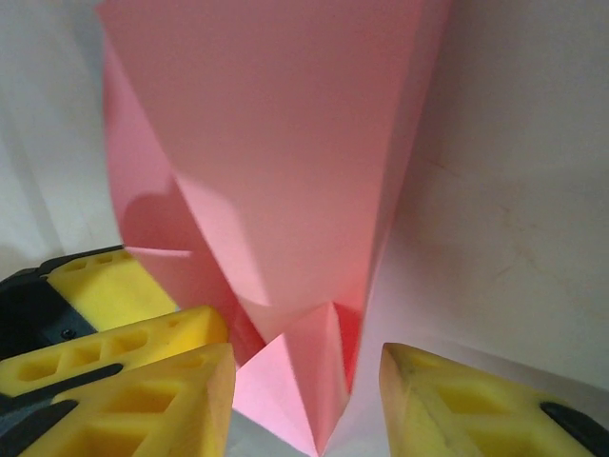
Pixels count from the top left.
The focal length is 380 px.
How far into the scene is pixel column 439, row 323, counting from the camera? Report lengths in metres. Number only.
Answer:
0.103
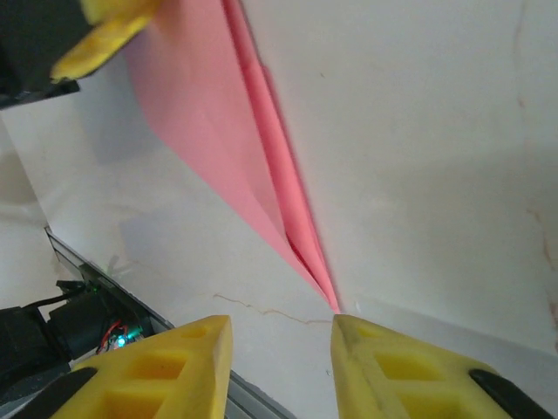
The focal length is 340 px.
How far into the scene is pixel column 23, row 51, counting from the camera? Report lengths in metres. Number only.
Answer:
0.112
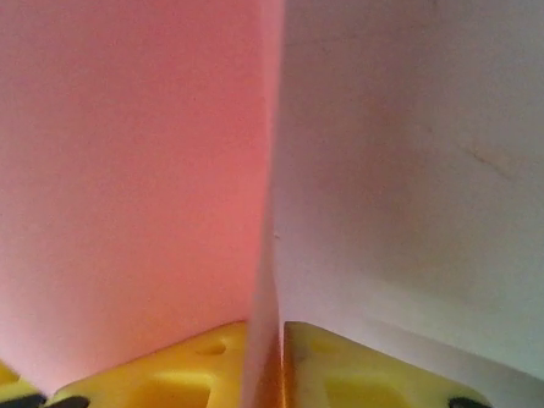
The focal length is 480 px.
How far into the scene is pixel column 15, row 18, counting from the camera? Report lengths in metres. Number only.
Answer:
0.068
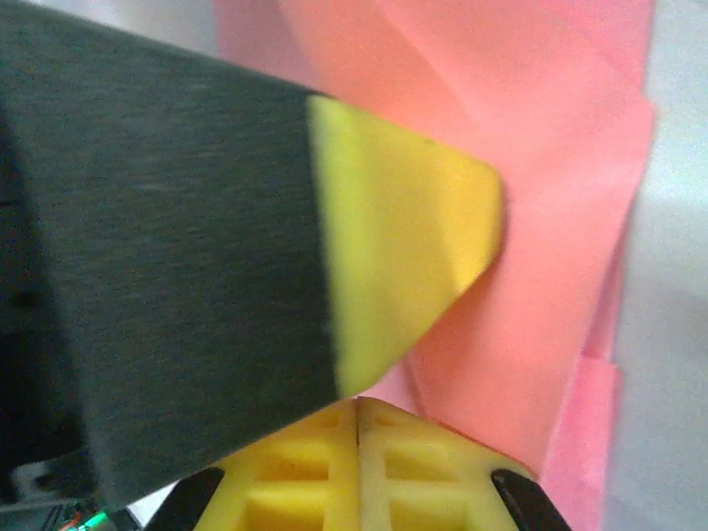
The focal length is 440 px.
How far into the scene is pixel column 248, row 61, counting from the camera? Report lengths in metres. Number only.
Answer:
0.109
